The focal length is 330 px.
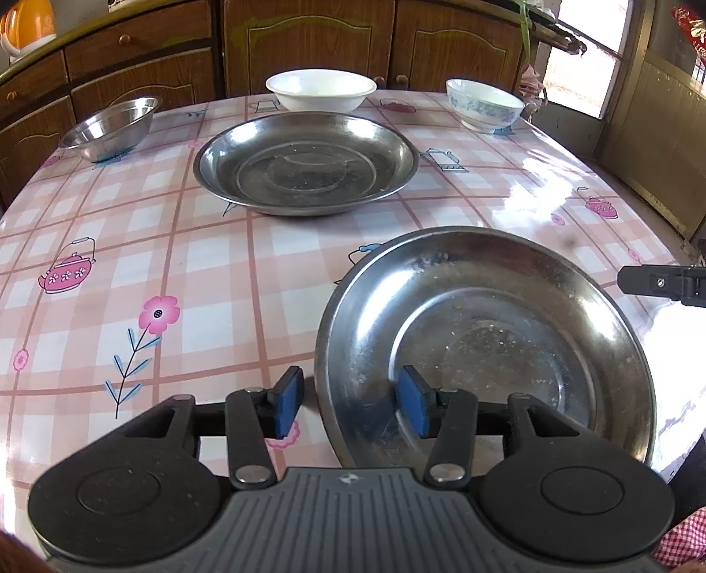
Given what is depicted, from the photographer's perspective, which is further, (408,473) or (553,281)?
(553,281)

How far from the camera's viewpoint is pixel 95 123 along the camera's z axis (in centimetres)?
33.8

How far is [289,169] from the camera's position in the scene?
306mm

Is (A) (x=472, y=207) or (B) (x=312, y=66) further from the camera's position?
(B) (x=312, y=66)

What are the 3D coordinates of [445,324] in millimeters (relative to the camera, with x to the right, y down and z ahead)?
(56, 14, 192)

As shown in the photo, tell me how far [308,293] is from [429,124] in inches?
14.50

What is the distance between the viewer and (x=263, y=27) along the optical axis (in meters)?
0.494

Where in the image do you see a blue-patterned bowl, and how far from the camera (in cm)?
(483, 105), 38.3 cm

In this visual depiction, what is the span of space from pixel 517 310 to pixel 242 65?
0.714 metres

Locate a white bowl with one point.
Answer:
(319, 90)

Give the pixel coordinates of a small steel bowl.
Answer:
(110, 128)

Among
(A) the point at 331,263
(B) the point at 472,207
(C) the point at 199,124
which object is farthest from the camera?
(C) the point at 199,124

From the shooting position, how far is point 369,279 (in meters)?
0.183

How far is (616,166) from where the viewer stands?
156.9 cm

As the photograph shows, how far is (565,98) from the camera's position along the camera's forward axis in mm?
1395

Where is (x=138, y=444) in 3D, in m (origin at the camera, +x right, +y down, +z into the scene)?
(-0.051, 0.035, 0.062)

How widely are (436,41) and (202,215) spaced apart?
710mm

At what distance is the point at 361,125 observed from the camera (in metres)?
0.341

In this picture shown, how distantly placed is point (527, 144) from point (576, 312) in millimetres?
385

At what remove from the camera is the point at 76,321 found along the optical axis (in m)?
0.181
